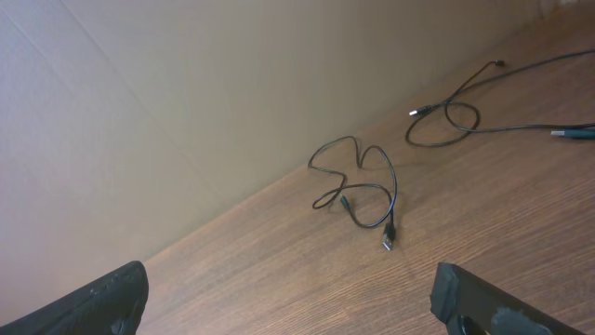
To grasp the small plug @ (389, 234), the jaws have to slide right.
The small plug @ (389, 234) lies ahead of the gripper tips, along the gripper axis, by 20.5 centimetres.
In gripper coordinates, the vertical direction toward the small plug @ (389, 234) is down.
